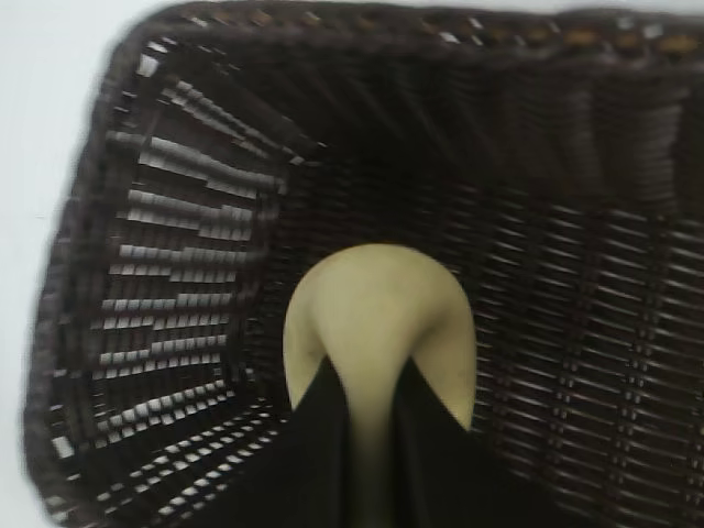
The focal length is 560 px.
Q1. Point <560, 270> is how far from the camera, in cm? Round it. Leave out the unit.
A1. 22

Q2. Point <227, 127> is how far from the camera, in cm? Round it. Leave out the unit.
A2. 24

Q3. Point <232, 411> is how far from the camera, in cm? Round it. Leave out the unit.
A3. 26

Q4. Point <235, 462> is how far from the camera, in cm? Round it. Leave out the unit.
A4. 23

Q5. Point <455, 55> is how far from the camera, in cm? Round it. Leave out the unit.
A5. 15

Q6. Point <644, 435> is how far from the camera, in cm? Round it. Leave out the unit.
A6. 20

